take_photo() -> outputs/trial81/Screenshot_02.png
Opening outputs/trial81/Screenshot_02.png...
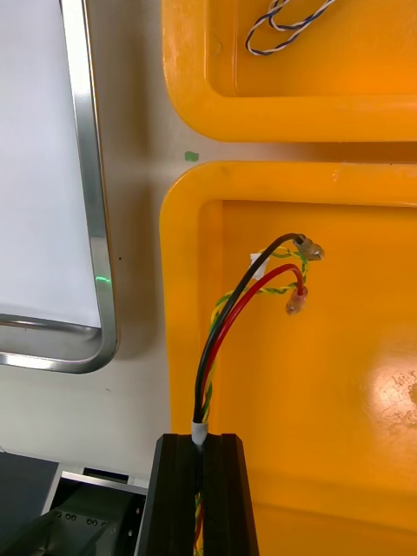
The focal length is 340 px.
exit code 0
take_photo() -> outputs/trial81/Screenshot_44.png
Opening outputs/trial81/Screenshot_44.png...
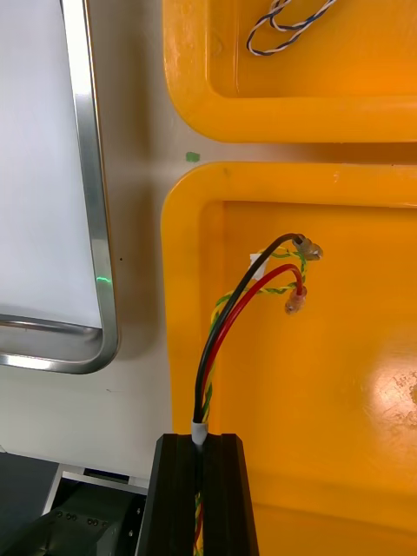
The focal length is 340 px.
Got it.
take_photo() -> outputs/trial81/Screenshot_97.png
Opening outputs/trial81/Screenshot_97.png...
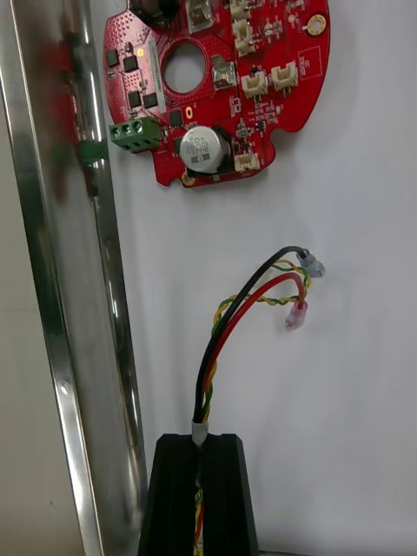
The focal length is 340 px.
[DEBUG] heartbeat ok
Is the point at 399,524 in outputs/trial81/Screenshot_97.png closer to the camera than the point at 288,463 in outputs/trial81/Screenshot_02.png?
yes
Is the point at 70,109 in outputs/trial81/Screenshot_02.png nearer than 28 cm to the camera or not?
yes
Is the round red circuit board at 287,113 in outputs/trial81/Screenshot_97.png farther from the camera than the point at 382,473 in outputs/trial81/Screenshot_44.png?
no
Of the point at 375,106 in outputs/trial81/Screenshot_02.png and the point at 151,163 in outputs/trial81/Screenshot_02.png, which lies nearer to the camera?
the point at 375,106 in outputs/trial81/Screenshot_02.png
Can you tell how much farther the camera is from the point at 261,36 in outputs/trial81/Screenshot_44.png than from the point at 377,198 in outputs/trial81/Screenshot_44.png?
roughly 4.1 cm
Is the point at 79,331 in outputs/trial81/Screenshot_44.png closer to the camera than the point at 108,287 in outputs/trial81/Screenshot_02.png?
no
